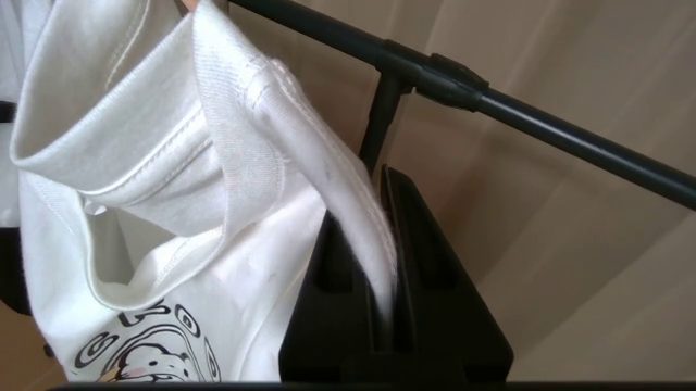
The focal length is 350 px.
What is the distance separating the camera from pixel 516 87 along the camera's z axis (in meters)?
0.462

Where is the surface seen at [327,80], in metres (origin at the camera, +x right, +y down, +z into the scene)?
(-0.028, -0.208, 0.630)

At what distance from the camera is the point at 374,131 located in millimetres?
315

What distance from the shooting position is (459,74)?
0.247m

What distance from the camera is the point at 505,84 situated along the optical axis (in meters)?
0.468

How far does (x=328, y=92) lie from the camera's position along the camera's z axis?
642 millimetres

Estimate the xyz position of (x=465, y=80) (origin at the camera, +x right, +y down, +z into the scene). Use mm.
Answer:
(86, -81, 246)

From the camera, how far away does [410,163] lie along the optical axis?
24.94 inches

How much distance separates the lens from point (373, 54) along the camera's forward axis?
25.9 cm

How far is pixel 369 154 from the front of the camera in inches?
12.92

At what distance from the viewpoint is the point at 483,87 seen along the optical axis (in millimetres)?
244

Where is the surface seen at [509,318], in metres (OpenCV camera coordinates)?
(0.336, 0.248, 0.706)
